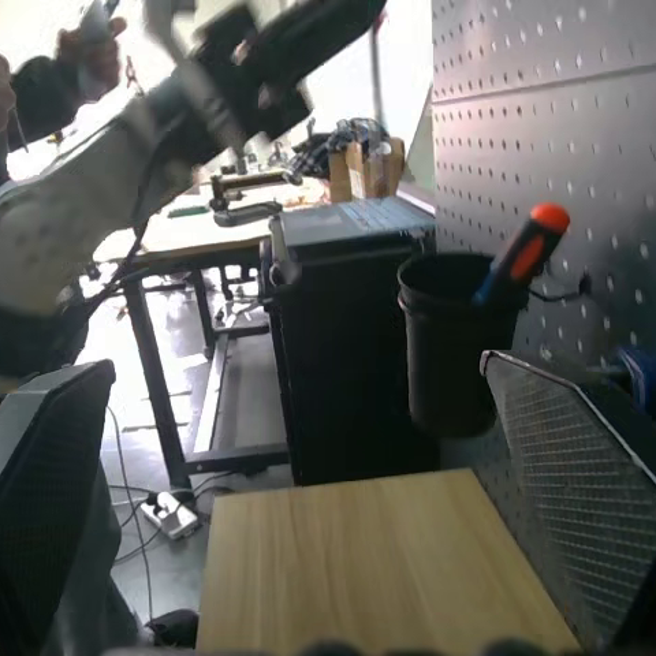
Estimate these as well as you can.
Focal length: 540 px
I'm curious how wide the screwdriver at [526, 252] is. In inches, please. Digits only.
0.9

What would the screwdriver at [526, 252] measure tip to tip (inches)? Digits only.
2.6

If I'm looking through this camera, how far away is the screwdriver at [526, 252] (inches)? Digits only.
11.9

